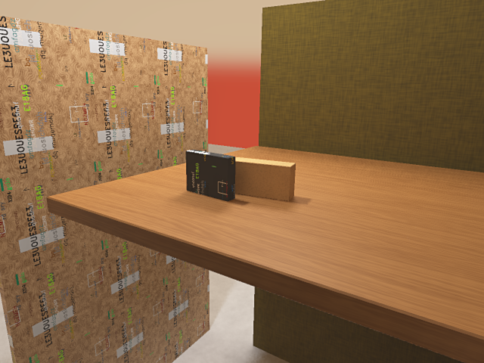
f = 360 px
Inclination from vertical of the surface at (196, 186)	0 deg
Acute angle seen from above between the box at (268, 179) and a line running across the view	23 deg
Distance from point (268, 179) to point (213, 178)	96 millimeters
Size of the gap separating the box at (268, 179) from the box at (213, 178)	20 millimeters
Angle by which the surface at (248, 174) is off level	90 deg
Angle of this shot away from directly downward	75 deg
